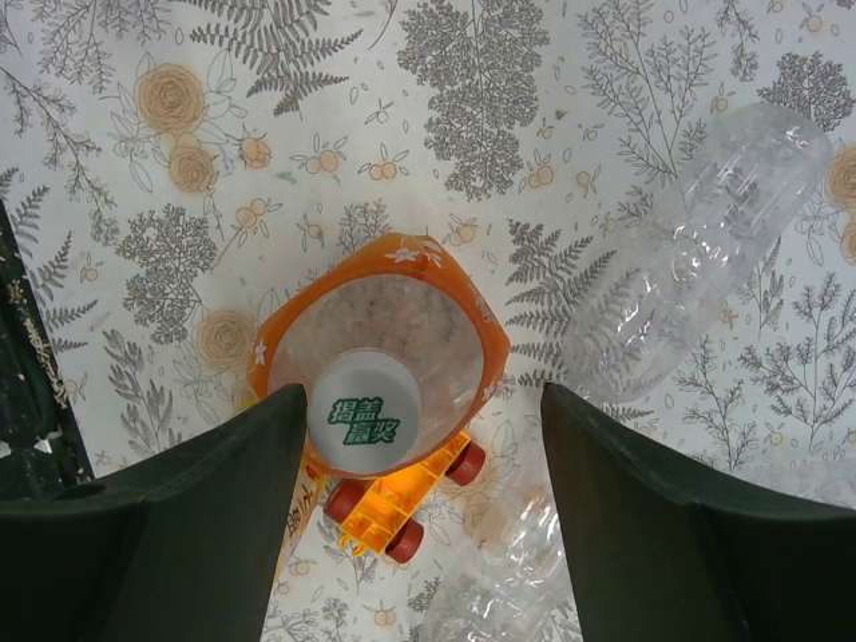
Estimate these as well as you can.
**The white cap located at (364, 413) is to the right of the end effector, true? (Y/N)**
N.

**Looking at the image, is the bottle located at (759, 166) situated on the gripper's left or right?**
Right.

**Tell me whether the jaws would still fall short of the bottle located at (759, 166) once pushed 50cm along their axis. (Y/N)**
N.

